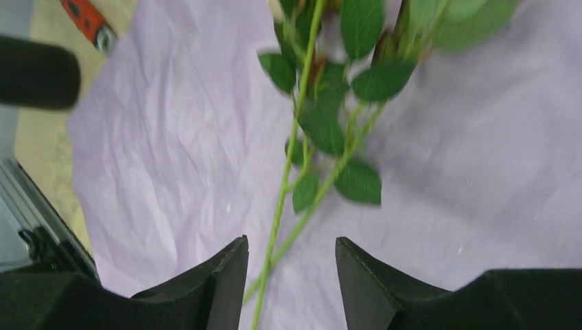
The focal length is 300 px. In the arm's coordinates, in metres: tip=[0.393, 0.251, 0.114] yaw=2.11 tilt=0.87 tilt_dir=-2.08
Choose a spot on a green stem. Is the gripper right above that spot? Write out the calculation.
Green stem: at (296, 125)
Where the gripper would land: (355, 214)
Error right in the picture ≈ -0.037 m
Error up in the picture ≈ 0.067 m
Picture right, in the arm's axes = (cos(yaw), sin(yaw)) = (cos(2.11), sin(2.11)) = (-0.513, 0.858)
Picture up, in the arm's axes = (-sin(yaw), cos(yaw)) = (-0.858, -0.513)
Move = error right × picture right + error up × picture up = -0.037 × (-0.513, 0.858) + 0.067 × (-0.858, -0.513) = (-0.039, -0.066) m
Goal = tip + move = (0.393, 0.251) + (-0.039, -0.066) = (0.354, 0.185) m
Length of the move = √((-0.039)² + (-0.066)²) = 0.077 m
Lined up (within 0.02 m)? 0.077 ≥ 0.02, so no
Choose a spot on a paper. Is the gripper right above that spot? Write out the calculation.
Paper: at (178, 125)
Where the gripper would land: (355, 214)
Error right in the picture ≈ -0.195 m
Error up in the picture ≈ 0.082 m
Picture right, in the arm's axes = (cos(yaw), sin(yaw)) = (cos(2.11), sin(2.11)) = (-0.513, 0.858)
Picture up, in the arm's axes = (-sin(yaw), cos(yaw)) = (-0.858, -0.513)
Move = error right × picture right + error up × picture up = -0.195 × (-0.513, 0.858) + 0.082 × (-0.858, -0.513) = (0.030, -0.209) m
Goal = tip + move = (0.393, 0.251) + (0.030, -0.209) = (0.423, 0.042) m
Length of the move = √(0.030² + (-0.209)²) = 0.211 m
Lined up (within 0.02 m)? 0.211 ≥ 0.02, so no
